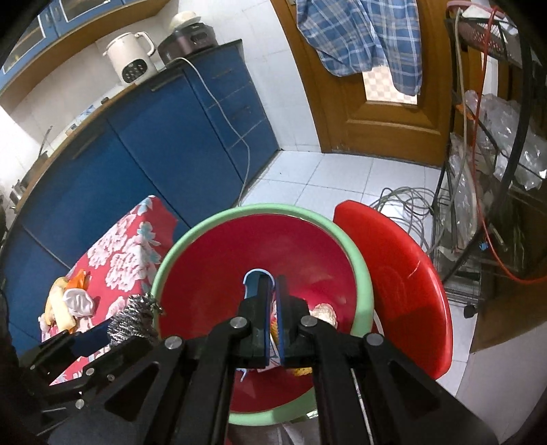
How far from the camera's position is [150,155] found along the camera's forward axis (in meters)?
0.669

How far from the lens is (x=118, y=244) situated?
31.3cm

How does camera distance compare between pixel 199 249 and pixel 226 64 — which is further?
pixel 226 64

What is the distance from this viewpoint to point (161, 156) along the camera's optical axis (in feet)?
2.324

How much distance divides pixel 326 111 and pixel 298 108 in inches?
6.56

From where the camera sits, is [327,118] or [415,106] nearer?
[415,106]

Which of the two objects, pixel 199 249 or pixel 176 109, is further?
pixel 176 109

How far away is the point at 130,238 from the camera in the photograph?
0.305 meters

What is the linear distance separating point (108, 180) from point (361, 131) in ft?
3.752

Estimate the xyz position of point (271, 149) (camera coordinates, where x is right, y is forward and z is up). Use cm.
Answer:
(-0.4, 125.7, 48.4)

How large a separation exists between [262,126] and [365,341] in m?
1.247

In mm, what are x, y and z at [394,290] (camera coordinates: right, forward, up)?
(162, 237, -85)

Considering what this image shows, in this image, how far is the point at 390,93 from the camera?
2.262 ft

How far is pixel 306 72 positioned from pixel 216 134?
1.745 feet

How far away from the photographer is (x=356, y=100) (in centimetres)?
80.8

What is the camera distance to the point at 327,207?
92.7 cm

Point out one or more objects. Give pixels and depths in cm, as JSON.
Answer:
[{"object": "scourer", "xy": [132, 318], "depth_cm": 12.5}, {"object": "red basin", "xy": [410, 273], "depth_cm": 20.3}]

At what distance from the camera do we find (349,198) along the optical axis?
91.5cm
